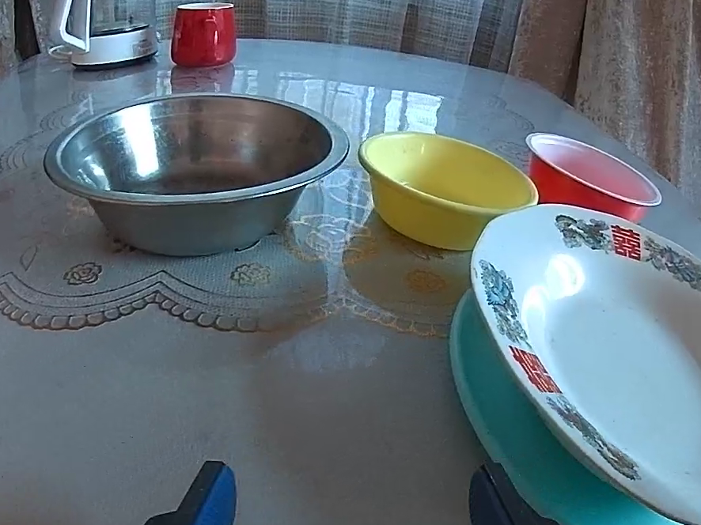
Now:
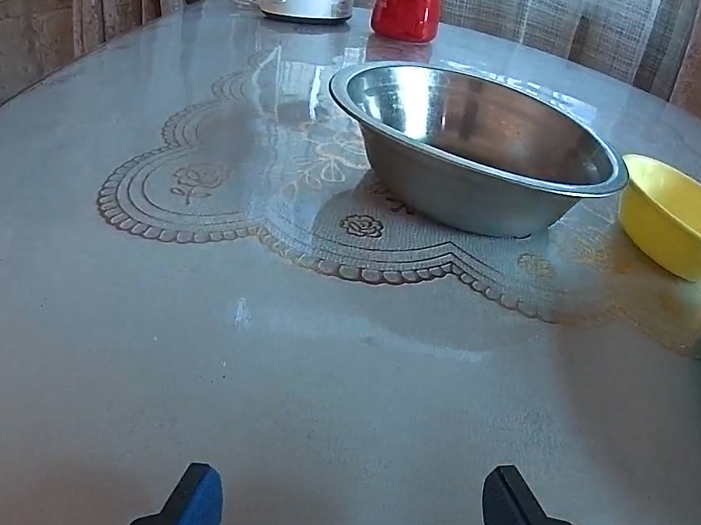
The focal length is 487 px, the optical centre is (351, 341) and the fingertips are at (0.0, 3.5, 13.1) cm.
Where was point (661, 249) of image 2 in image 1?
[411, 224]
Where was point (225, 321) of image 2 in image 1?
out of view
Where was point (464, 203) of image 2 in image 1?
[165, 232]
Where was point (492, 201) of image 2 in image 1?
[189, 223]
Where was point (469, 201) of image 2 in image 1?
[169, 229]
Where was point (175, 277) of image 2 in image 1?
out of view
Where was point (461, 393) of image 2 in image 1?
[132, 422]
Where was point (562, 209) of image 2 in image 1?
[281, 209]
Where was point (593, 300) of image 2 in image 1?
[310, 298]
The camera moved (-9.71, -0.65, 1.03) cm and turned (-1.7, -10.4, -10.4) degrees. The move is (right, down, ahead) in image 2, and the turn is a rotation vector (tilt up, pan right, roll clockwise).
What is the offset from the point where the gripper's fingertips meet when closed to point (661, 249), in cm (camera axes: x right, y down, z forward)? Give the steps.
In image 1: (411, 224)
Lens distortion: too large to triangulate
Depth by eye ≈ 25.6 cm
Right of the camera ≈ 19.4 cm
Down from the camera ≈ -5.8 cm
Offset = (right, down, depth) - fingertips = (19.4, -5.8, 25.6) - (0.0, 3.5, 13.1) = (19.4, -9.3, 12.5) cm
Is that point where the fingertips would close? no
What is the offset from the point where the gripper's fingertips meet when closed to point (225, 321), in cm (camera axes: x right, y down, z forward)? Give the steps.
In image 1: out of view, so can't triangulate
Depth by eye ≈ 18.6 cm
Right of the camera ≈ -5.0 cm
Down from the camera ≈ -0.8 cm
Offset = (right, down, depth) - fingertips = (-5.0, -0.8, 18.6) - (0.0, 3.5, 13.1) = (-5.0, -4.3, 5.5) cm
Is that point where the fingertips would close? no
